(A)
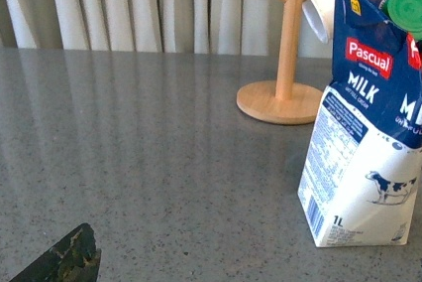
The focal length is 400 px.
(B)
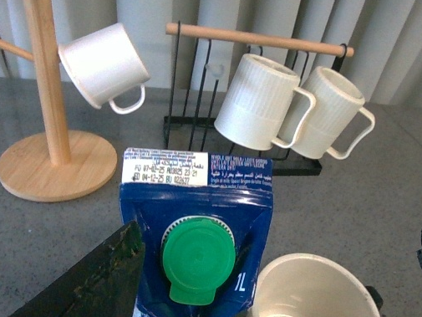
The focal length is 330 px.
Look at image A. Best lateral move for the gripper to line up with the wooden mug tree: right.
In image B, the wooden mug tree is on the left.
